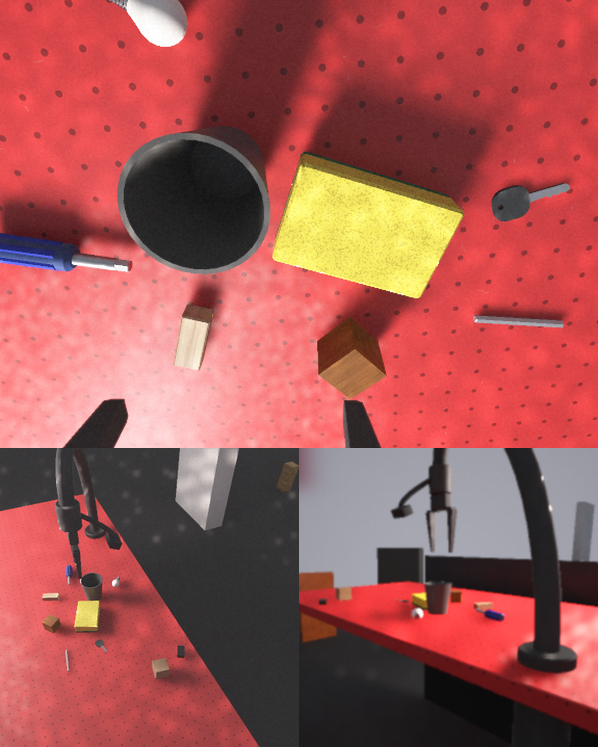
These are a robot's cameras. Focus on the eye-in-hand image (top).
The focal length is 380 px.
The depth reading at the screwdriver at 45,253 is 0.271 m.
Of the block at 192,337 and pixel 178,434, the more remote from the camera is pixel 178,434.
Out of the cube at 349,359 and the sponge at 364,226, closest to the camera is the sponge.
